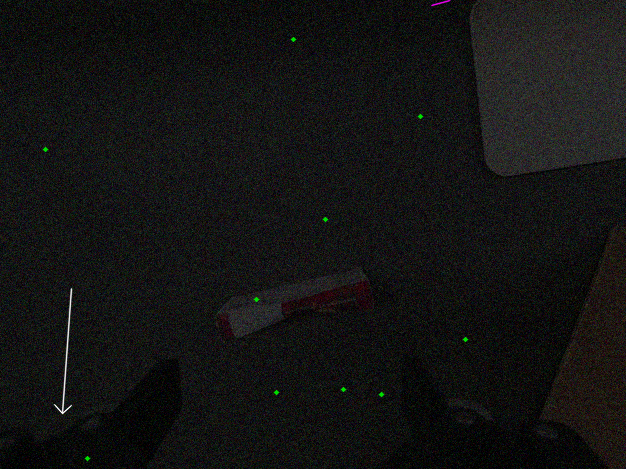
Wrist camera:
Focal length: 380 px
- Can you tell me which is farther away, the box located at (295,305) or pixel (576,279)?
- pixel (576,279)
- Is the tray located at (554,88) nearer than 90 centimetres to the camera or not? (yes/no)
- yes
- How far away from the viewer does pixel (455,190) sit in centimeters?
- about 58.3 centimetres
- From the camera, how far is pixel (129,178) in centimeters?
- about 58.3 centimetres
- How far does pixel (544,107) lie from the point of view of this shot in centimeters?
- about 56.8 centimetres
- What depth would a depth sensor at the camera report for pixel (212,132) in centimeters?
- about 57.5 centimetres
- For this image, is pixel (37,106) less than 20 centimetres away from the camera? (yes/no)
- no
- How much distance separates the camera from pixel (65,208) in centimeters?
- about 58.8 centimetres
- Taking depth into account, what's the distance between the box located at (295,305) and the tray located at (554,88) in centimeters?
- about 49.9 centimetres
